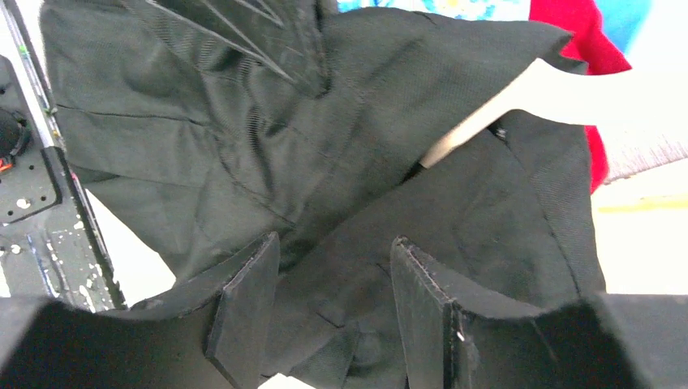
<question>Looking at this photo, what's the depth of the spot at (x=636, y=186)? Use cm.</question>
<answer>38.0 centimeters.</answer>
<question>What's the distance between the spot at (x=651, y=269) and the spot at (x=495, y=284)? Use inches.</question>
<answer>13.7 inches.</answer>
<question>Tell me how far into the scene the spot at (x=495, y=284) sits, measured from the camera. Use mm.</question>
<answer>175 millimeters.</answer>
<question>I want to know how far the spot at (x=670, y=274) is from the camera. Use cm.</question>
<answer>38.8 centimeters.</answer>
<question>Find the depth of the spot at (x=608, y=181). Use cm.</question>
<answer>40.5 centimeters.</answer>
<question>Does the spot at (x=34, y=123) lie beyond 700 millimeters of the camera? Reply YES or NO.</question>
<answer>NO.</answer>
